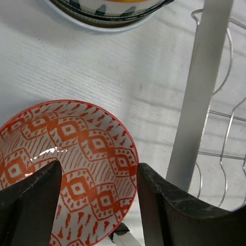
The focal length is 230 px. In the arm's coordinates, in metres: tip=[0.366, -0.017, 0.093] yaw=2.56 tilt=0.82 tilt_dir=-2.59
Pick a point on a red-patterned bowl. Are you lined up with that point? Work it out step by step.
Red-patterned bowl: at (82, 140)
Spot straight below the gripper: (75, 152)
Offset right in the image ≈ 0.006 m
Offset up in the image ≈ 0.011 m
Image right, in the arm's axes = (cos(yaw), sin(yaw)) = (cos(2.56), sin(2.56)) = (-0.836, 0.549)
Image up, in the arm's axes = (-sin(yaw), cos(yaw)) = (-0.549, -0.836)
Move = offset right × image right + offset up × image up = 0.006 × (-0.836, 0.549) + 0.011 × (-0.549, -0.836) = (-0.011, -0.006) m
Goal = tip + move = (0.366, -0.017) + (-0.011, -0.006) = (0.355, -0.023) m
Length of the move = √((-0.011)² + (-0.006)²) = 0.013 m
Lined up (within 0.02 m)? 0.013 < 0.02, so yes
